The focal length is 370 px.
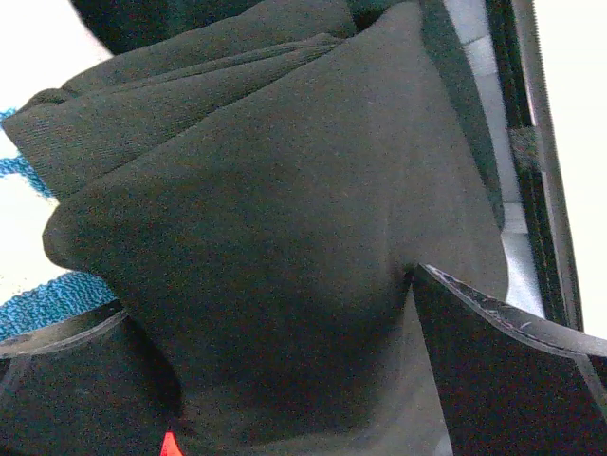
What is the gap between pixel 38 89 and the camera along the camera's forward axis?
10.0 cm

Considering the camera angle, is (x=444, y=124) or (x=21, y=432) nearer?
(x=21, y=432)

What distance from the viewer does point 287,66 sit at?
129 mm

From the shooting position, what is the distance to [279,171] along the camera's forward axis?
0.115m

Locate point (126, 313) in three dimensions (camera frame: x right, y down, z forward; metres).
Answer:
(-0.046, 0.022, 0.096)

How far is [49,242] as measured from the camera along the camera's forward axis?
100 mm

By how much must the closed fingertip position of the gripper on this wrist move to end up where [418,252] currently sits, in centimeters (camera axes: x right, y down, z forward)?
(5.2, -0.6, 1.6)

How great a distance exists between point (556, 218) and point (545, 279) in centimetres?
4.7

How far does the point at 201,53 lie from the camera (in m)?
0.125

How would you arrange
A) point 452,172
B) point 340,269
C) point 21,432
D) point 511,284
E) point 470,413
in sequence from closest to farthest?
point 21,432 < point 470,413 < point 340,269 < point 452,172 < point 511,284

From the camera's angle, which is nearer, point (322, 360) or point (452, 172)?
point (322, 360)

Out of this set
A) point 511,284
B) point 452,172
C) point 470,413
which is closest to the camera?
point 470,413

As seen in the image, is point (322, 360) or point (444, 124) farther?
point (444, 124)

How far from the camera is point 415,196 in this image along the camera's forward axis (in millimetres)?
170

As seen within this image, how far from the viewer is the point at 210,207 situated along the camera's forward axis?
0.341ft

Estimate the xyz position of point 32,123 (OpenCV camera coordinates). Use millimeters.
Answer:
(-69, -27, 93)

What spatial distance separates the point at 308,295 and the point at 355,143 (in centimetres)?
5.7

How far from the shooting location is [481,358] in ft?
0.302

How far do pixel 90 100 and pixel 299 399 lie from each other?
0.114 m

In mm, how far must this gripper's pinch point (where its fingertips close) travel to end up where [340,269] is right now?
26

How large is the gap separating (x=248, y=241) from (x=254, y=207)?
0.034 feet

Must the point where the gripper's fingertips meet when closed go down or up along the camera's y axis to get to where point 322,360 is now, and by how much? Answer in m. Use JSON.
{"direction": "down", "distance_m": 0.029}

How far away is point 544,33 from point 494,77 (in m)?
0.033

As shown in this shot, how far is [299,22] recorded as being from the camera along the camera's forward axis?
0.489 ft

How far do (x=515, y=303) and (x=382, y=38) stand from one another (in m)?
0.221

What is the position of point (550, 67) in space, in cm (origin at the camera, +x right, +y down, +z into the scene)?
(14.7, -9.6, 21.8)

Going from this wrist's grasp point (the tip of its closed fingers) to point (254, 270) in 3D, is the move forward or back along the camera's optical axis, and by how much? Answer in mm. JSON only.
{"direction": "back", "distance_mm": 38}
